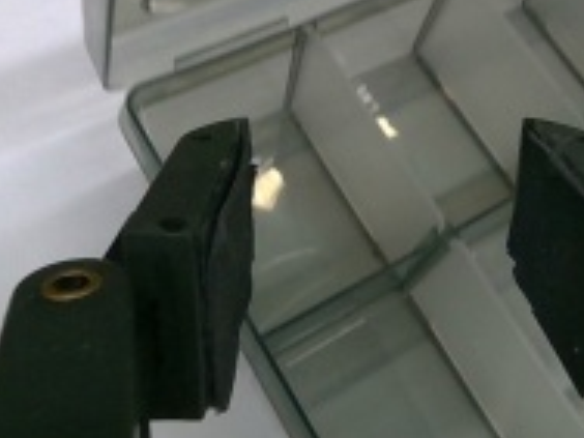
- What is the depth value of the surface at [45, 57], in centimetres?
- 20.5 centimetres
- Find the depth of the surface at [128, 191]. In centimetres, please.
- 19.2 centimetres
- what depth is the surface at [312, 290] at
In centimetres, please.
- 18.6 centimetres
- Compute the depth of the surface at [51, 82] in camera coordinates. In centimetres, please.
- 20.2 centimetres
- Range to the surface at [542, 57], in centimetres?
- 22.3 centimetres
